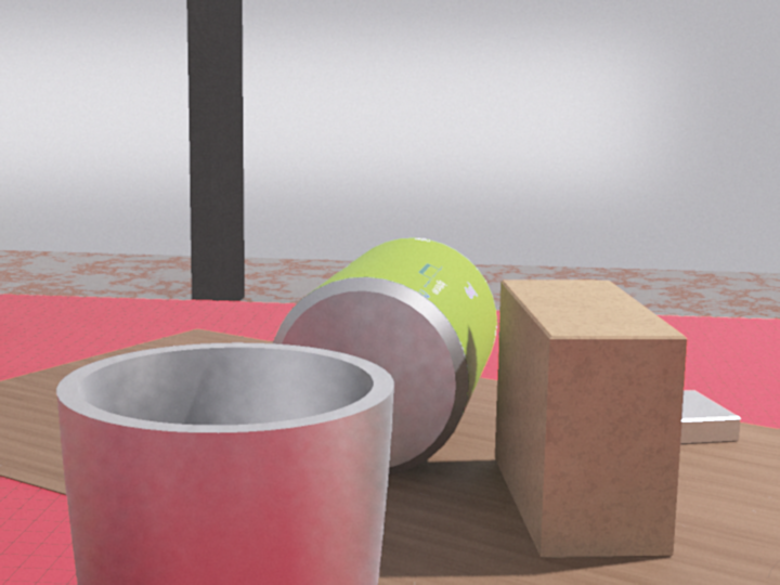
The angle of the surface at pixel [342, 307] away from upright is 0 deg.
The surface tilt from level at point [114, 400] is 87 deg.
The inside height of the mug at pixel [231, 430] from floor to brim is 69 millimetres.
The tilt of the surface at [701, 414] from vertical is 88 deg.
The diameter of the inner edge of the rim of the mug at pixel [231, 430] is 72 millimetres.
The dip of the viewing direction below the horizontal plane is 11 deg.
